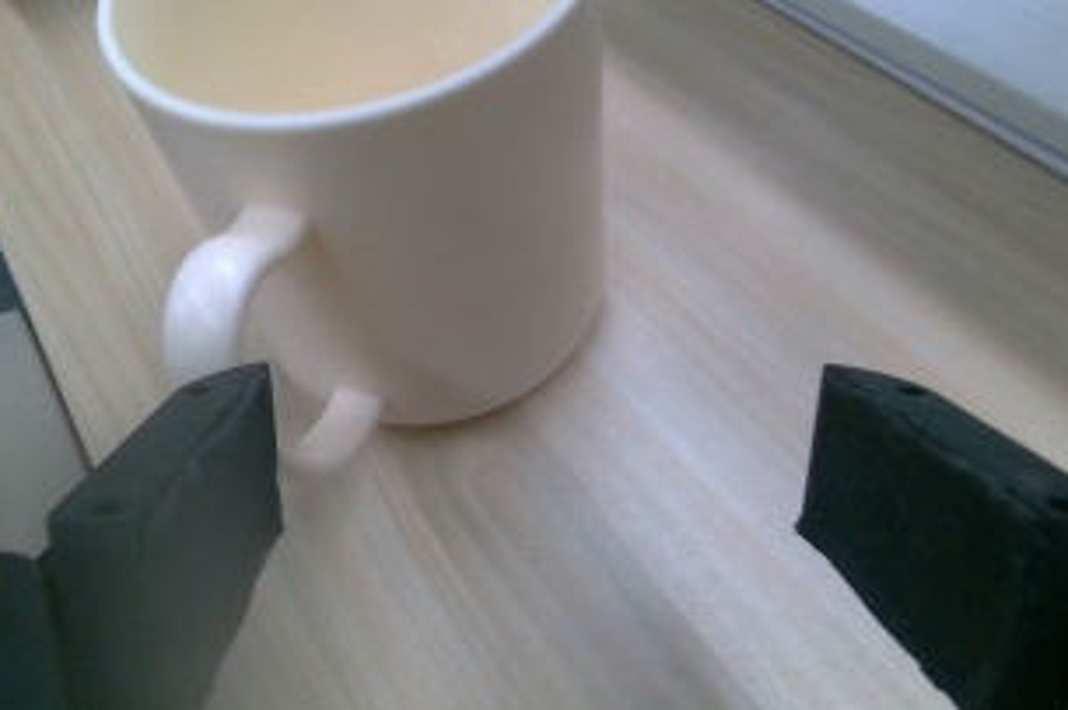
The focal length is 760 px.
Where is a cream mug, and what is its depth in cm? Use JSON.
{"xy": [358, 82], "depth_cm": 17.4}
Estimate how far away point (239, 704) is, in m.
0.15
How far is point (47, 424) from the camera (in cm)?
27.3
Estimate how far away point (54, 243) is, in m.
0.22
